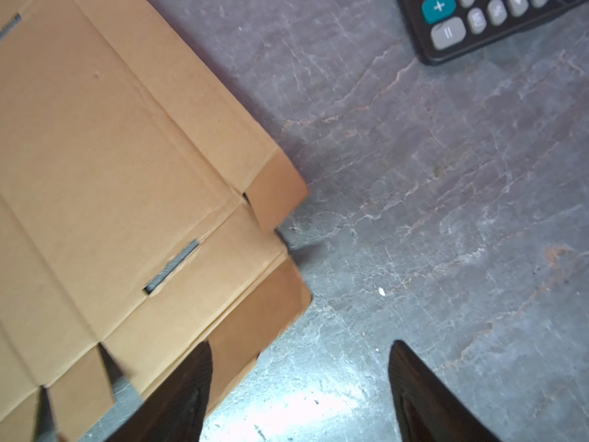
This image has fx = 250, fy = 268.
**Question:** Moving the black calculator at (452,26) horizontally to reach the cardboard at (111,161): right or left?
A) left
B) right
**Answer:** A)

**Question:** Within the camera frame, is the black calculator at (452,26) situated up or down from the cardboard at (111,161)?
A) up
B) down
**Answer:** A)

